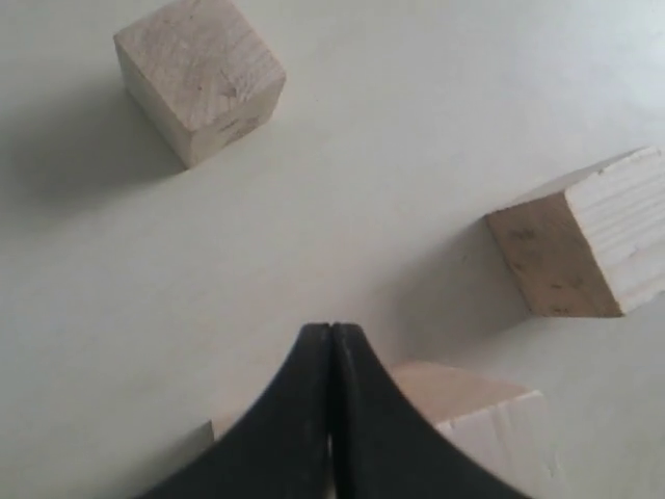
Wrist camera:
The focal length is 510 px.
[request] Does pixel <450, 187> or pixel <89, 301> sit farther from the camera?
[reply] pixel <450, 187>
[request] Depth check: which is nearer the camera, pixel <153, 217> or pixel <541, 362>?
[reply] pixel <153, 217>
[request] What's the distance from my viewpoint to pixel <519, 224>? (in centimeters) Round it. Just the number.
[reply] 20
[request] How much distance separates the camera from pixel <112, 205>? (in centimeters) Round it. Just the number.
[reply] 18
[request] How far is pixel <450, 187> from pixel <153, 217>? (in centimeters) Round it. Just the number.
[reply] 12
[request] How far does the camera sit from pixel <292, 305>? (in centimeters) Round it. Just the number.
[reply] 19
